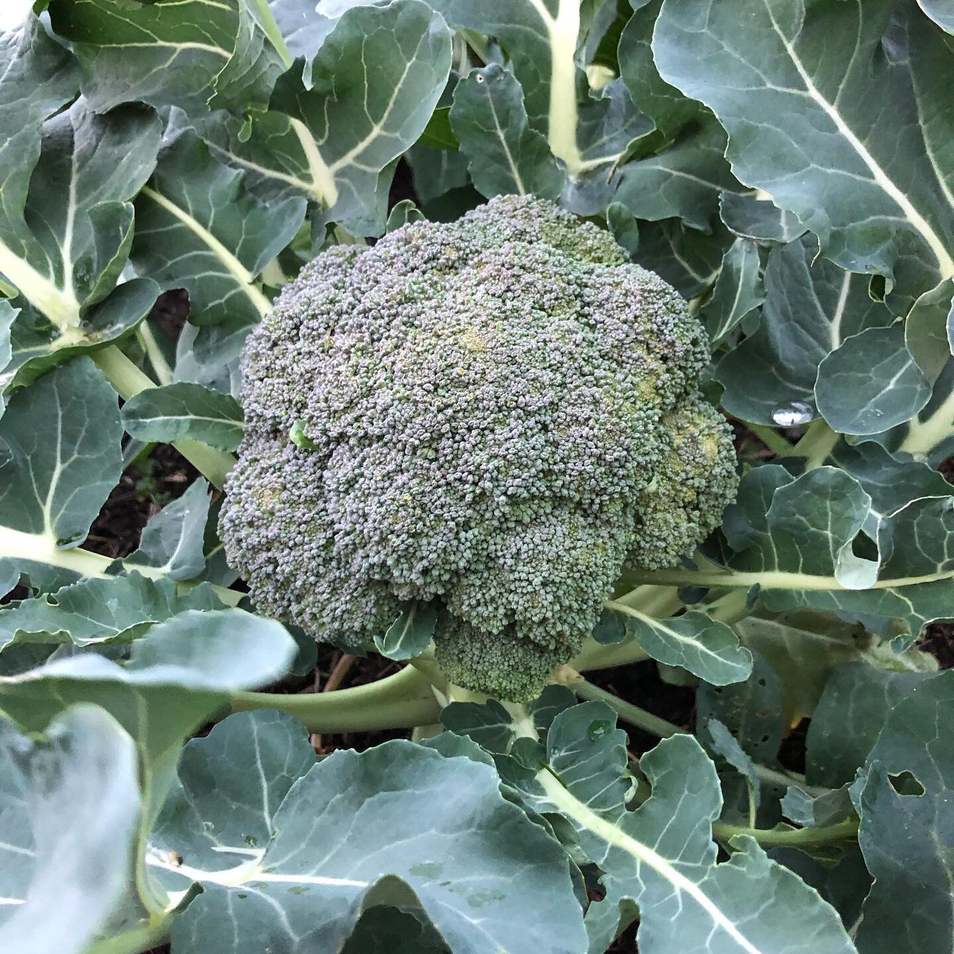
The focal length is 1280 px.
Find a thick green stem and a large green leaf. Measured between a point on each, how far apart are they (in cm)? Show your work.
Thick green stem: pixel (355, 704), depth ≈ 46.6 cm
Large green leaf: pixel (210, 240), depth ≈ 46.7 cm
Difference in the image plane ≈ 17.7 cm
Depth difference = 46.7 - 46.6 = 0.1 cm
Distance = √(difference in the image plane² + depth difference²) = √(17.7² + 0.1²) = 17.7 cm
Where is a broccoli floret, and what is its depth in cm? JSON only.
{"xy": [473, 441], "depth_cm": 40.3}
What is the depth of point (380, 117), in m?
0.460
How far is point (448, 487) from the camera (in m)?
0.405
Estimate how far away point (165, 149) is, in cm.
45.9
